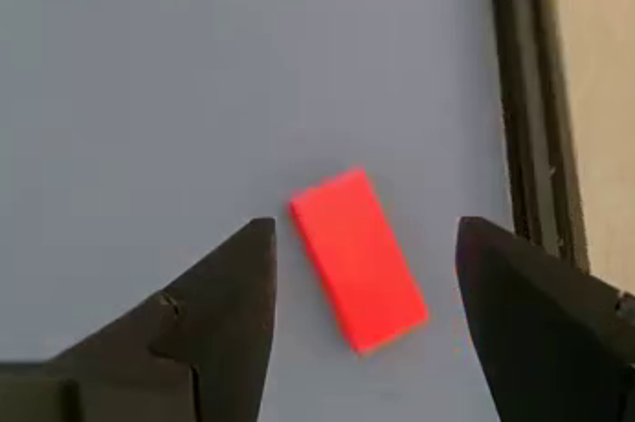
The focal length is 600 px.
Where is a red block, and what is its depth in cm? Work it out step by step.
Location: (345, 228)
Edge pixels: (323, 184), (393, 338)
Size in pixels = √((393 − 323)² + (338 − 184)²) = 169 px
Actual size ≈ 5.7 cm
Distance from the camera = focal length × actual size ÷ size in pixels = 600 × 5.7 ÷ 169 = 20.2 cm
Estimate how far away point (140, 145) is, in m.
0.213
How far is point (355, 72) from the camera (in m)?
0.236
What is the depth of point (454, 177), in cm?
23.5
